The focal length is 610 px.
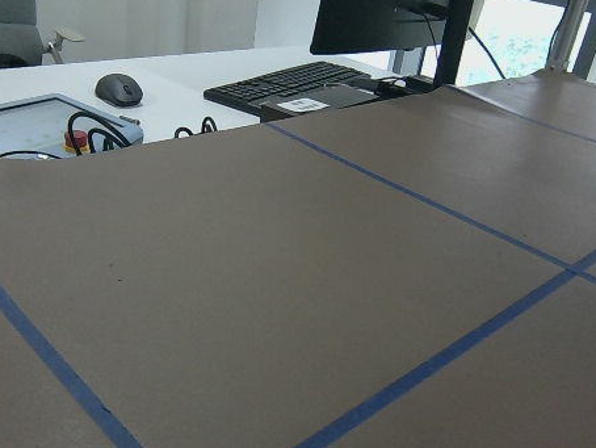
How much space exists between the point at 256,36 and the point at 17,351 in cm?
204.8

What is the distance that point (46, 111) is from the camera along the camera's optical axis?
0.89 m

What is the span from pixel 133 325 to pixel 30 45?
1903mm

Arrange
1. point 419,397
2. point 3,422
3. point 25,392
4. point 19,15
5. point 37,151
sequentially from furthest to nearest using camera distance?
1. point 19,15
2. point 37,151
3. point 419,397
4. point 25,392
5. point 3,422

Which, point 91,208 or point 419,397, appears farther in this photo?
point 91,208

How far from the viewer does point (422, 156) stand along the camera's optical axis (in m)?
0.73

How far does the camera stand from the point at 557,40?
1224mm

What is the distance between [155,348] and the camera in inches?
14.35

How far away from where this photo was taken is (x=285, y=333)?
39.6 cm

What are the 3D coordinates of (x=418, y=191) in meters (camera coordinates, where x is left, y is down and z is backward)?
(-0.124, -0.034, -0.638)

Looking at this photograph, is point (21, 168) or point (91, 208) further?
point (21, 168)

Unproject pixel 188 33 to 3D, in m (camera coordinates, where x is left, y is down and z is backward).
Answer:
(0.433, -0.750, -2.411)

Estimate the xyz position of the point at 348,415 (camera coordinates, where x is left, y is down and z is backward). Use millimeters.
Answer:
(-28, 107, -338)

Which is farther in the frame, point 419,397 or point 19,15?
point 19,15

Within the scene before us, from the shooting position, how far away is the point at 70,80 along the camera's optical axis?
1120 millimetres

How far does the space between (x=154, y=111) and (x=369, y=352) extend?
2.482 feet

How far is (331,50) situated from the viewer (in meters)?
0.99

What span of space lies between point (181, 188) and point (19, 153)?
0.831ft

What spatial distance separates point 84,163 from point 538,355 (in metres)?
0.43

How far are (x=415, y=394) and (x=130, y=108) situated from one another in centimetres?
81.7

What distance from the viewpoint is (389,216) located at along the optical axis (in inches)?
22.66

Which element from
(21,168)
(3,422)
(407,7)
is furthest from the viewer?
(407,7)

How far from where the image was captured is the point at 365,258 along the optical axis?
1.638 ft
